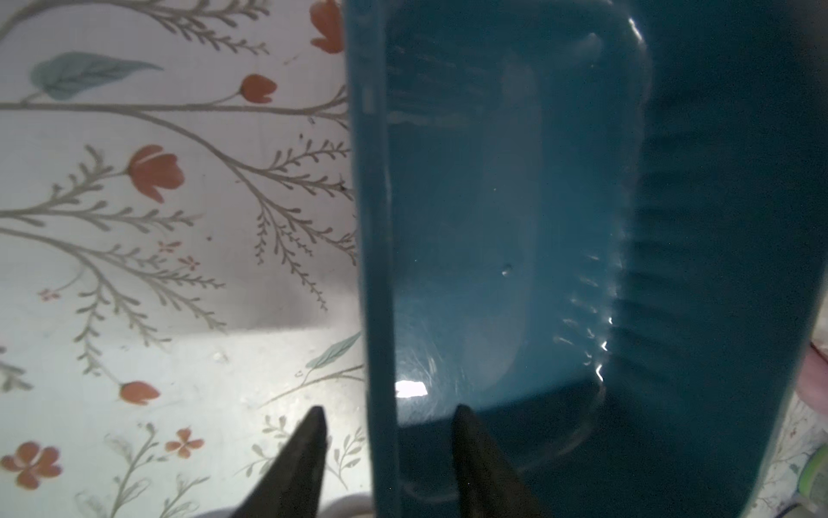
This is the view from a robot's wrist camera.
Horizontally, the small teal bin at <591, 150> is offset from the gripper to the right.
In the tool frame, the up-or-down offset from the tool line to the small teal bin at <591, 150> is 7cm up.
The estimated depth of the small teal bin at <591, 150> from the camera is 14cm.
